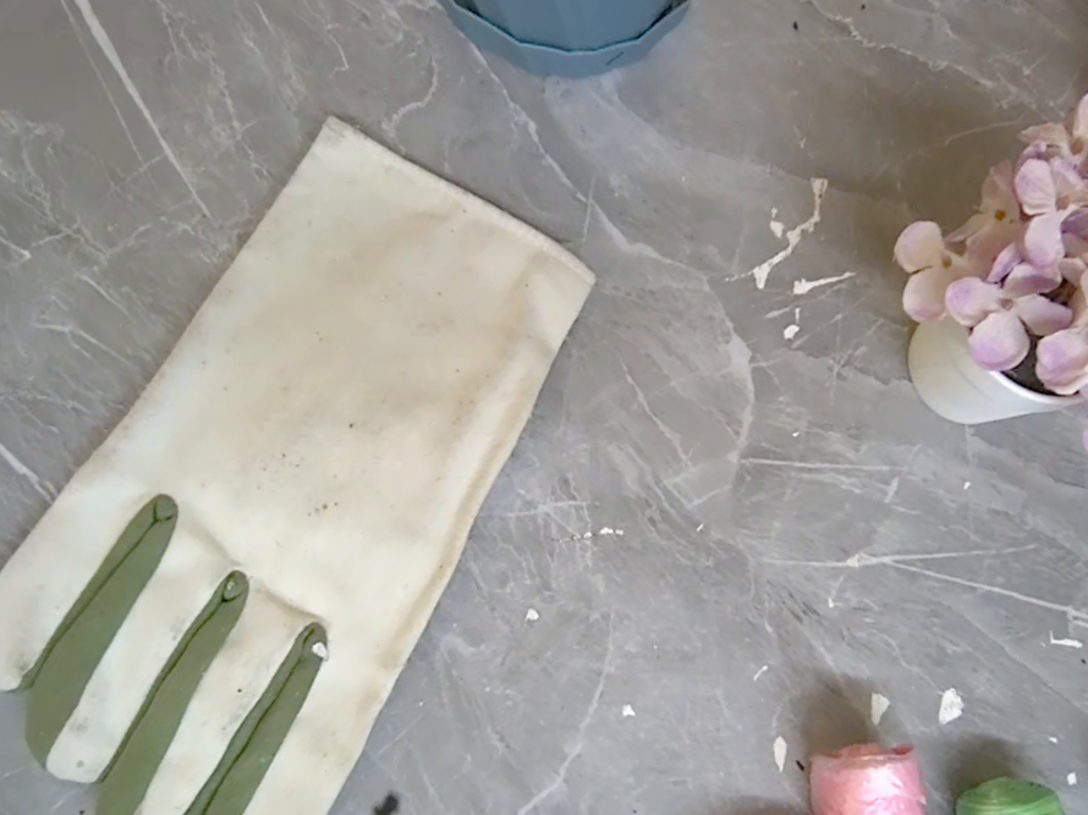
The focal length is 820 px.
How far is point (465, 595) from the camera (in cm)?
31.5
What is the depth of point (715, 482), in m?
0.335
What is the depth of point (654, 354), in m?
0.344
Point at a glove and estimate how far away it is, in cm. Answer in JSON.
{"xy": [298, 463], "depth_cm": 30.7}
